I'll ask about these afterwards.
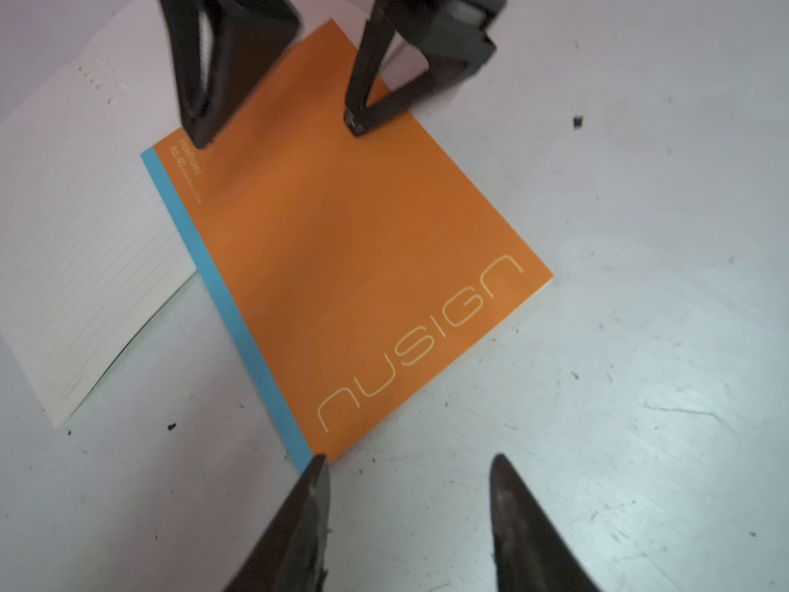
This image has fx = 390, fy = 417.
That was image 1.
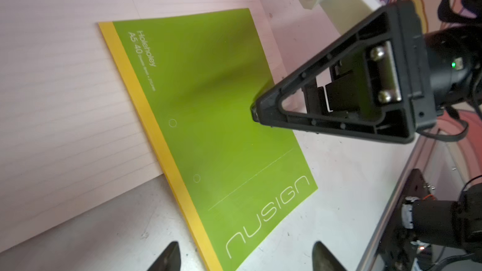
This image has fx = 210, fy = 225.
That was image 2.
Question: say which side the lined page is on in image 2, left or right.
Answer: left

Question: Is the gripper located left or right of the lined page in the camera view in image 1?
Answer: right

